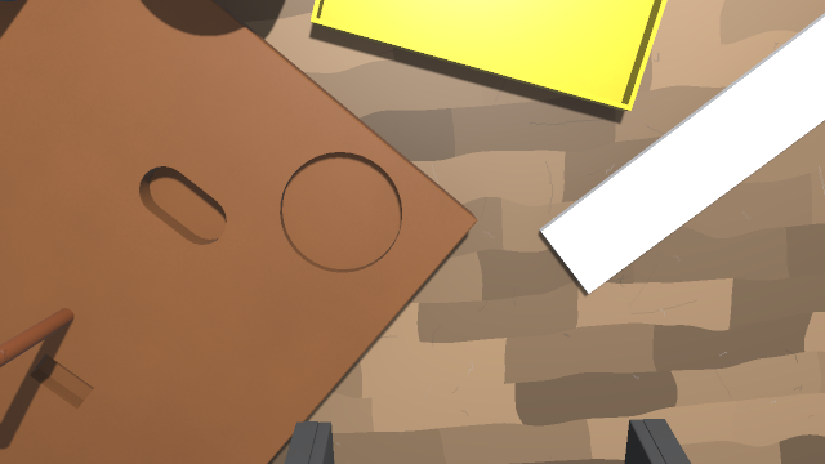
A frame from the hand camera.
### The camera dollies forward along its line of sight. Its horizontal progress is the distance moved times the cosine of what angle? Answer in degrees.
approx. 79°

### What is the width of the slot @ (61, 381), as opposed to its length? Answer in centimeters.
approx. 1.1 cm

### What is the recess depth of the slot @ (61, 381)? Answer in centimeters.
approx. 0.6 cm

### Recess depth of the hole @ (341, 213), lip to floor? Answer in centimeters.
approx. 0.4 cm

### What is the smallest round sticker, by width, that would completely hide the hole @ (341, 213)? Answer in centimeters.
approx. 4.2 cm

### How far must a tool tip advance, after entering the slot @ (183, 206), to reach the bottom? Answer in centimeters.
approx. 0.9 cm

